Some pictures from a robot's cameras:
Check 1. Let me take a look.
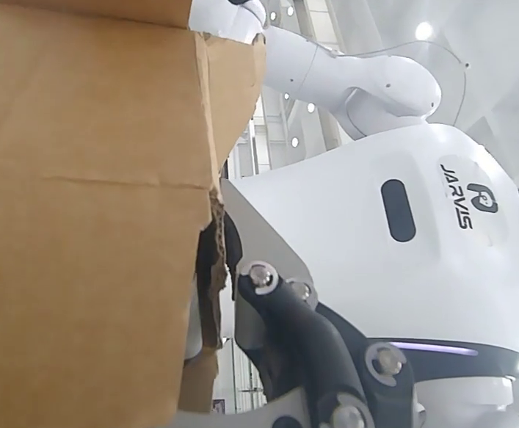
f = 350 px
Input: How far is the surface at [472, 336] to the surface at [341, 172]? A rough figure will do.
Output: about 20 cm
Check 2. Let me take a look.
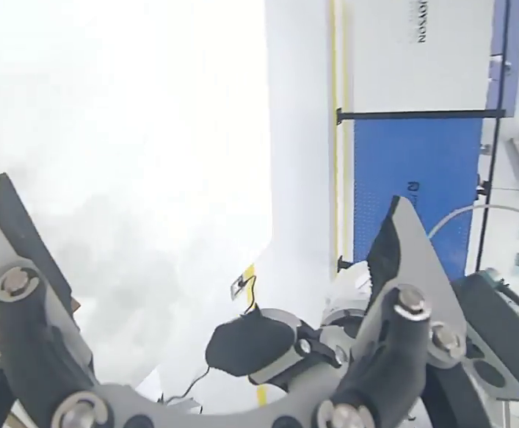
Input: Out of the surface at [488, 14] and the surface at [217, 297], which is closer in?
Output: the surface at [217, 297]
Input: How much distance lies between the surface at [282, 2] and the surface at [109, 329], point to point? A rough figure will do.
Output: about 212 cm
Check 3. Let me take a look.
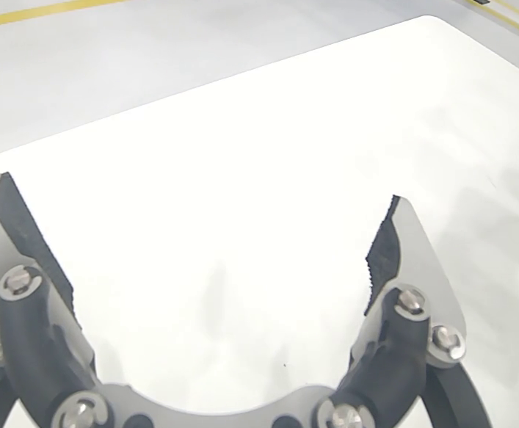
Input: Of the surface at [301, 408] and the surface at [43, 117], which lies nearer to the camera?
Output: the surface at [301, 408]
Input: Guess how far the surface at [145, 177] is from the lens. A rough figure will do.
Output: about 31 cm
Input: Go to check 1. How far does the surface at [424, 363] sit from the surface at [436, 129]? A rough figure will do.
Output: about 26 cm
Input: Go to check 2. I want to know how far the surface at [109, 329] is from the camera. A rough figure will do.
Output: about 40 cm
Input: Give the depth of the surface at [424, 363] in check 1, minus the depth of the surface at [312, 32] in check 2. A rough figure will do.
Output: -206 cm
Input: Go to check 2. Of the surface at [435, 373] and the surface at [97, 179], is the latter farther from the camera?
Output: yes
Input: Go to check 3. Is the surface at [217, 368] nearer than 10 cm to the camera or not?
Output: no
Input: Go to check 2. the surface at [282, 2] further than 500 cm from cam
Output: no
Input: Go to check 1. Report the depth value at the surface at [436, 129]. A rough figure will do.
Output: about 42 cm
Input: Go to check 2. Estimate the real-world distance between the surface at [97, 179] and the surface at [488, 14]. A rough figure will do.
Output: about 294 cm
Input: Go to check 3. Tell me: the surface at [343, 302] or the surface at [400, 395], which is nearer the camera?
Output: the surface at [400, 395]
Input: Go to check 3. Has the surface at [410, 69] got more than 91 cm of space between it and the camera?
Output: no
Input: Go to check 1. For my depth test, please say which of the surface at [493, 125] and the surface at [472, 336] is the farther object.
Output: the surface at [493, 125]
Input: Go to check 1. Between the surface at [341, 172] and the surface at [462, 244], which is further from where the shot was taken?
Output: the surface at [341, 172]
